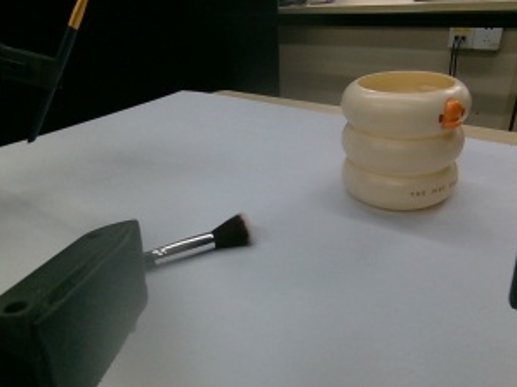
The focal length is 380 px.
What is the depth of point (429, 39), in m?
1.433
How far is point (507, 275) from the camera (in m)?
0.248
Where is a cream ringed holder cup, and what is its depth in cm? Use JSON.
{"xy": [406, 108], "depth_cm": 27.3}
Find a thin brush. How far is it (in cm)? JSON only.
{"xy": [228, 236], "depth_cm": 29.0}
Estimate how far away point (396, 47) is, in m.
1.519
